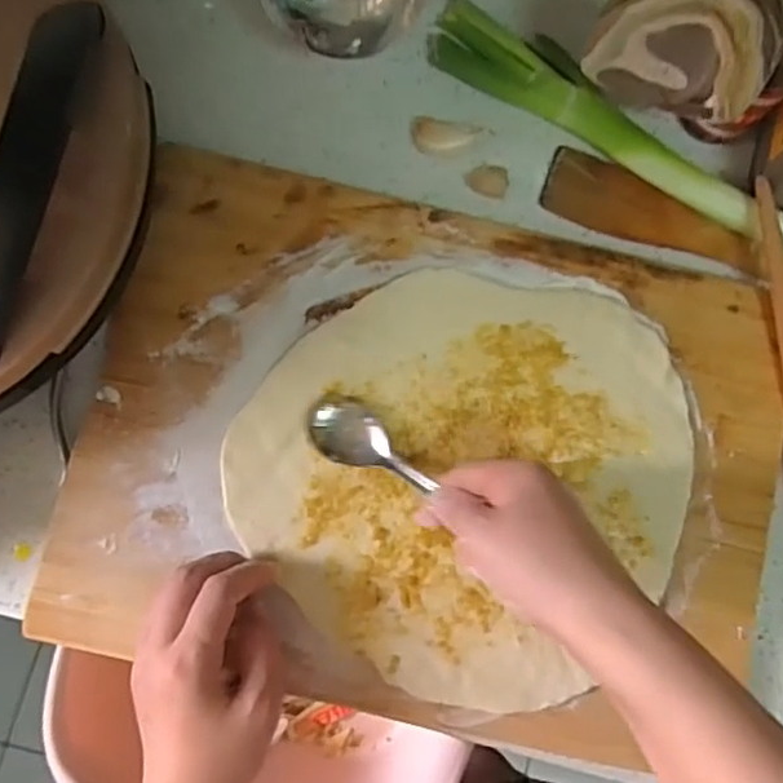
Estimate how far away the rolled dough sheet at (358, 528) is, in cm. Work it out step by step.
Edges: (221, 487), (693, 487)
Real size ≈ 28.3 cm
Size in the image = 693 - 221 = 472 px
Focal length ≈ 720 px
Depth = focal length · real size / size in the image = 720 · 28.3 / 472 = 43.2 cm
